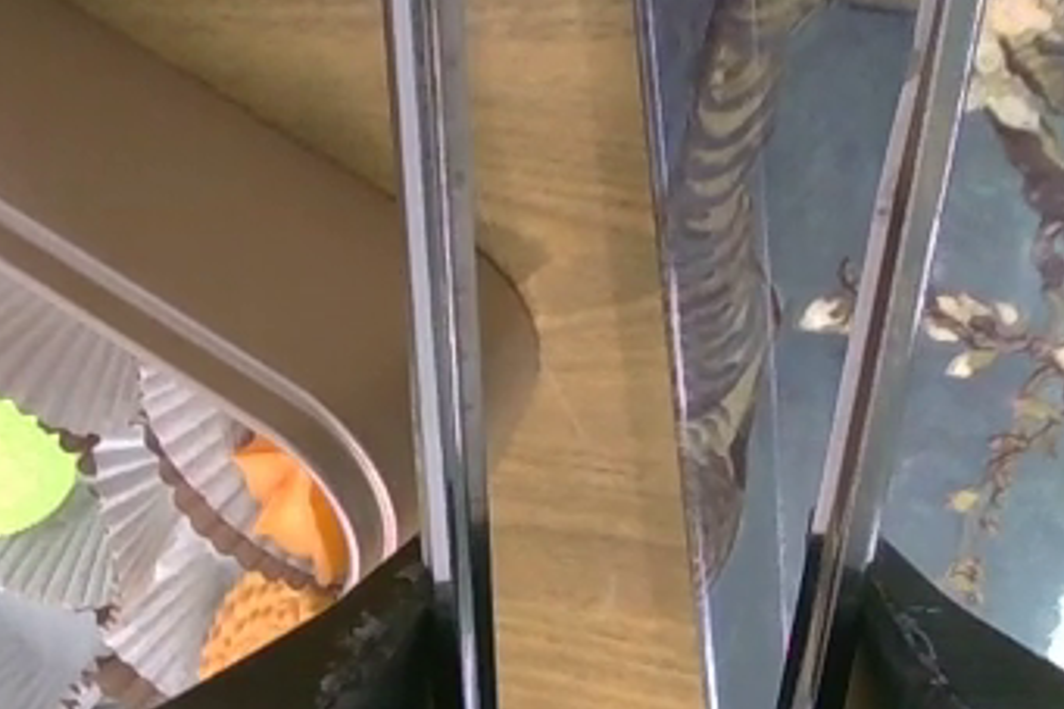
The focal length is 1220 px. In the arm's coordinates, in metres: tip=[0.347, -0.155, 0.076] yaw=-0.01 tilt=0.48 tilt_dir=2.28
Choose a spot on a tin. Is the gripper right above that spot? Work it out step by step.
Tin: pixel (60, 198)
Where the gripper would land: (762, 336)
Offset right in the image ≈ -0.098 m
Offset up in the image ≈ 0.025 m
Image right, in the arm's axes = (cos(yaw), sin(yaw)) = (cos(-0.01), sin(-0.01)) = (1.000, -0.010)
Image up, in the arm's axes = (-sin(yaw), cos(yaw)) = (0.010, 1.000)
Move = offset right · image right + offset up · image up = -0.098 · (1.000, -0.010) + 0.025 · (0.010, 1.000) = (-0.098, 0.026) m
Goal = tip + move = (0.347, -0.155) + (-0.098, 0.026) = (0.249, -0.129) m
Length of the move = √((-0.098)² + 0.026²) = 0.101 m
Lined up (within 0.02 m)? 0.101 ≥ 0.02, so no
